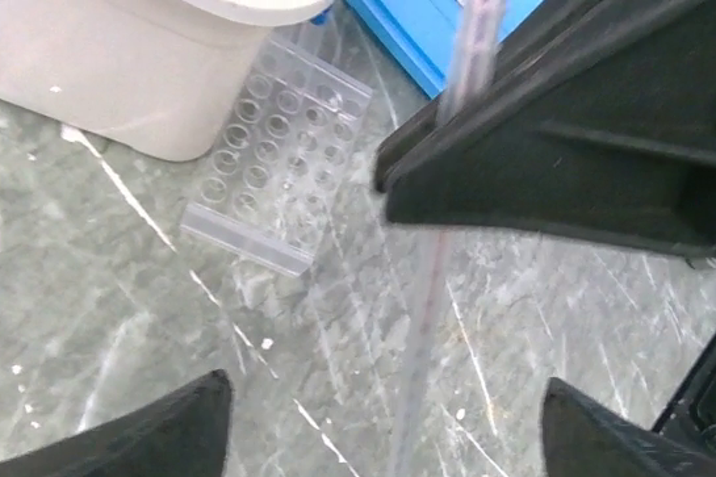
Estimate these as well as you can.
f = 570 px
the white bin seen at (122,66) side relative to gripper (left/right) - Left
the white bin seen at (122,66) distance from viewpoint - 0.250m
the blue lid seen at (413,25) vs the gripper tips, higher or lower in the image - Higher
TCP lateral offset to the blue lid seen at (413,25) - Right: 0.005m
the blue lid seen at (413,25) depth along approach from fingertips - 0.365m
